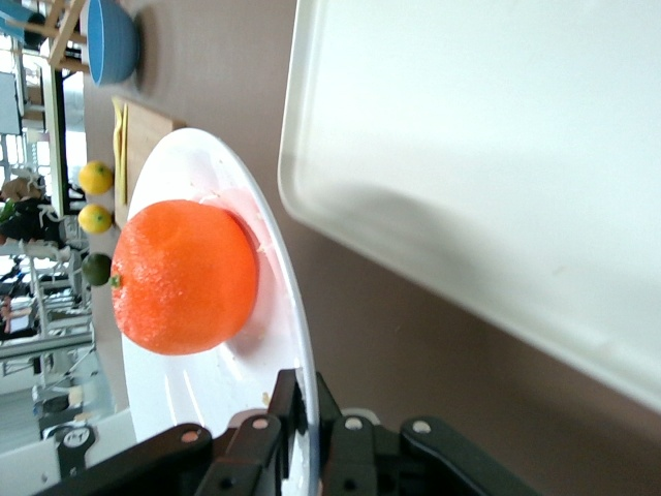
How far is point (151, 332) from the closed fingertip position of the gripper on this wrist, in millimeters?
73

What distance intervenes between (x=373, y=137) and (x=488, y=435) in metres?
0.17

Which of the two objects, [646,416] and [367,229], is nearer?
[646,416]

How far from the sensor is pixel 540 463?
0.18 meters

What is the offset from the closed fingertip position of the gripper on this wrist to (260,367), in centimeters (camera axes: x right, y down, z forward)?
(-2.5, -0.1, 3.6)

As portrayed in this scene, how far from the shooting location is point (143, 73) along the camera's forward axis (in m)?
0.61

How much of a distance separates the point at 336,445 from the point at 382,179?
0.542 ft

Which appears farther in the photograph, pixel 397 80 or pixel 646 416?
pixel 397 80

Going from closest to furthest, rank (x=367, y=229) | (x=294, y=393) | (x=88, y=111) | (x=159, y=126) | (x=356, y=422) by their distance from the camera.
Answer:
(x=356, y=422), (x=294, y=393), (x=367, y=229), (x=159, y=126), (x=88, y=111)

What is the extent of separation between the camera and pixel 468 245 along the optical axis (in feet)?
0.64

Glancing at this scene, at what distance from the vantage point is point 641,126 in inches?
5.46

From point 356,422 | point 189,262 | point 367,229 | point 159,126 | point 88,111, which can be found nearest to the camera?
point 356,422

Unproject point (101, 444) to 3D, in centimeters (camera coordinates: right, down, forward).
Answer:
(-40.0, 33.7, 68.4)

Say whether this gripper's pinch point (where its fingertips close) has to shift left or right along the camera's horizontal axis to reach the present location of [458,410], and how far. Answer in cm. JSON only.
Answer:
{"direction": "right", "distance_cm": 7.7}

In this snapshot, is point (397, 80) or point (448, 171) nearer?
point (448, 171)

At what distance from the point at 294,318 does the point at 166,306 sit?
0.246 ft

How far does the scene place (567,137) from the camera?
15.7 cm

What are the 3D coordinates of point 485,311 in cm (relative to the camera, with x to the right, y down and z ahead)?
(7.4, 3.0, 19.2)

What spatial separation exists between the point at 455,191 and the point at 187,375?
0.644 ft

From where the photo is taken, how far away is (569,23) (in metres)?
0.15

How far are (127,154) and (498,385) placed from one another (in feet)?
2.21

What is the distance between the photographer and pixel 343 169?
26.5 cm

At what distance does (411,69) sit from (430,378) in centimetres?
17.0

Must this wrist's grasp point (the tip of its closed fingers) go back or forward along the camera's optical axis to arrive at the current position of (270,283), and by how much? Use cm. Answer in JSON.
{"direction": "forward", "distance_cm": 2.4}

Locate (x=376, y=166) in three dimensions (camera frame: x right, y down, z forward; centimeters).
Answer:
(2.6, -5.0, 24.1)

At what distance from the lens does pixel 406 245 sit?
22.8cm

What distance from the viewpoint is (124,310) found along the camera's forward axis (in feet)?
0.58
